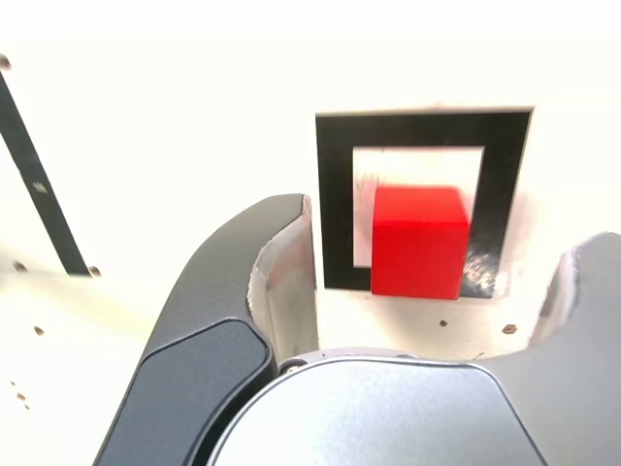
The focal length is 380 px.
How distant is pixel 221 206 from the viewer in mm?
220

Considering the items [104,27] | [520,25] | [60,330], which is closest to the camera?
[520,25]

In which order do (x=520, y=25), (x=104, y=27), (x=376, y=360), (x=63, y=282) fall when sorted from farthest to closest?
1. (x=63, y=282)
2. (x=104, y=27)
3. (x=520, y=25)
4. (x=376, y=360)

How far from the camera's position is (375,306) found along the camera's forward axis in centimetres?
23.6

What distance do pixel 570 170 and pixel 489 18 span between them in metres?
0.079

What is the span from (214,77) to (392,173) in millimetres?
100

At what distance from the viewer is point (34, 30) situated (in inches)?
7.46

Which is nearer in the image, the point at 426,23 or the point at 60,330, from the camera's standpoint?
the point at 426,23

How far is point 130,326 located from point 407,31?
0.271 metres

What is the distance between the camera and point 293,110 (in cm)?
18.6

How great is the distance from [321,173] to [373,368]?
0.491 ft

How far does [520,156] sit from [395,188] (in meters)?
0.060

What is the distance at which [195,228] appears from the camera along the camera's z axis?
0.761 feet

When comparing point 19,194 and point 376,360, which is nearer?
point 376,360

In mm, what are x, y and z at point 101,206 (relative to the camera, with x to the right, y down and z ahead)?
(-130, -17, 237)

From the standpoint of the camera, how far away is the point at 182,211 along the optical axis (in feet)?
0.746

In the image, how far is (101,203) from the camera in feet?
0.774

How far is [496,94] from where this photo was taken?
0.167m

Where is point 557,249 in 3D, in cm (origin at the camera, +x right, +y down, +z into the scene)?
(13.1, 0.8, 19.7)

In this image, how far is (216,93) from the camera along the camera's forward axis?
18.9cm

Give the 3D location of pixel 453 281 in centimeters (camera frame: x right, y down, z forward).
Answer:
(6.7, 2.2, 17.4)

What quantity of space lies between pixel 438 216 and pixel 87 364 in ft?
1.045

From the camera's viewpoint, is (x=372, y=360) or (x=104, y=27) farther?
(x=104, y=27)
